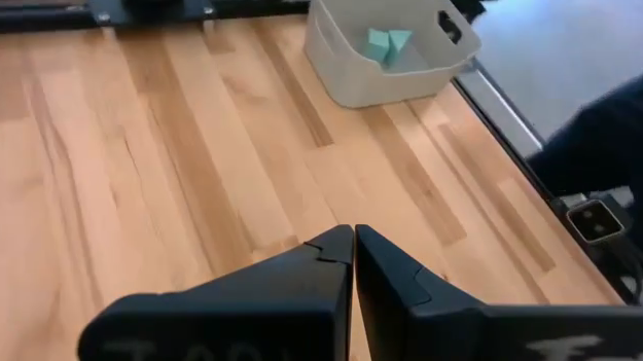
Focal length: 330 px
<question>What's the depth of the point at (258, 146) in this frame? Round it. Spell it out.</question>
<answer>thirty-four centimetres</answer>
<question>How far would I have to move to get from the point at (304, 130) to the point at (258, 146) in a straight line? Round it. Spell it out.</question>
<answer>six centimetres</answer>
<question>need distance the point at (164, 136) to the point at (510, 202)
Round it. Spell it out.</question>
<answer>forty centimetres</answer>
<question>Camera distance of the point at (510, 202)? Round it. Spell it out.</question>
<answer>forty centimetres</answer>
<question>How far does the camera sit from the point at (350, 164)? Round it. Spell it out.</question>
<answer>thirty-six centimetres</answer>
<question>Work out whether the point at (304, 130) or the point at (519, 331) is the more distant one.</question>
<answer>the point at (304, 130)</answer>
<question>How far off is the point at (519, 331) from the point at (322, 179)? Round it. Spell it out.</question>
<answer>thirty-one centimetres</answer>
<question>So how far away from us is the point at (164, 136) in this picture? Round it. Spell it out.</question>
<answer>thirty-two centimetres</answer>
